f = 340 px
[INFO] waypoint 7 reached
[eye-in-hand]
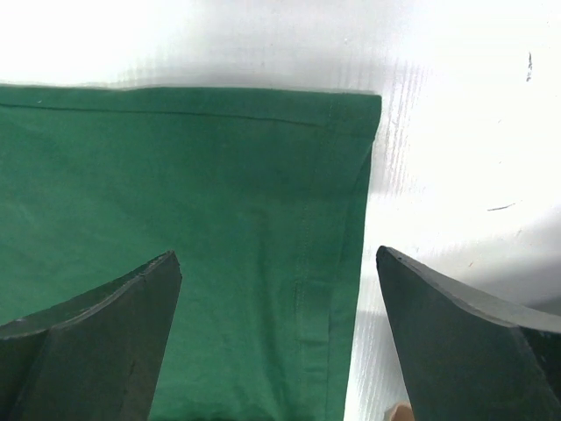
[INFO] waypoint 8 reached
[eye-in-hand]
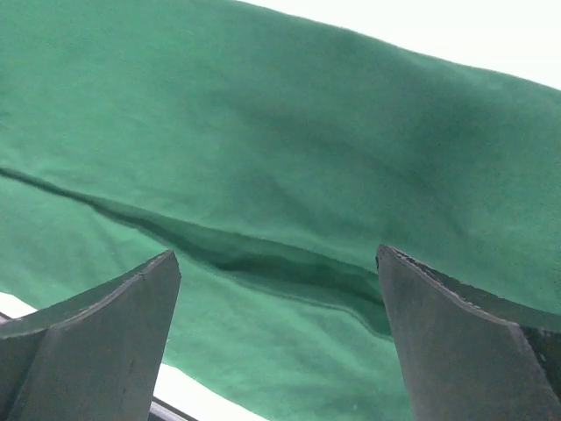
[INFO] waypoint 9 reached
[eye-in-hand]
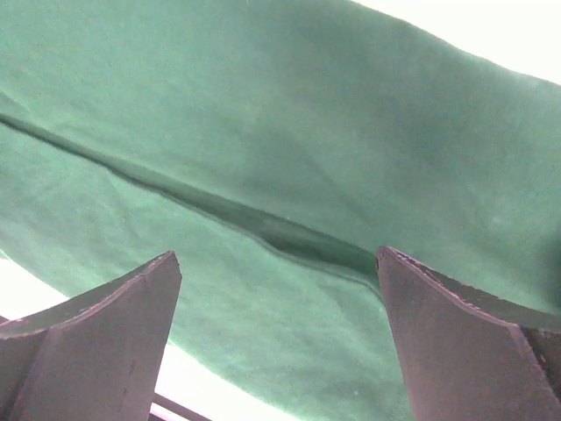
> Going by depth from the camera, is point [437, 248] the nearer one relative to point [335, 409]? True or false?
True.
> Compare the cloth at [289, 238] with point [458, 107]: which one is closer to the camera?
Point [458, 107].
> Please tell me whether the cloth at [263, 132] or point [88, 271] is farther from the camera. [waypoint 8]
Point [88, 271].
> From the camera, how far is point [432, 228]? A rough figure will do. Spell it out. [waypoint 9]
Twenty-one centimetres.
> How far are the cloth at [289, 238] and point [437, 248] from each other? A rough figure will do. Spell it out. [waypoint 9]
Nine centimetres.
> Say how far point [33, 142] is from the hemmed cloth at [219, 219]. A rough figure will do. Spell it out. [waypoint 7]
Twelve centimetres.
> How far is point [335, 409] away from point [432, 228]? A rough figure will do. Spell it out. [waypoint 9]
Fifteen centimetres.
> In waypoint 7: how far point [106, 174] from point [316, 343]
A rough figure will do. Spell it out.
Seventeen centimetres.
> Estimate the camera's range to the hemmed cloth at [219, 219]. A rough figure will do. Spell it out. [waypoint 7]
Twenty centimetres.
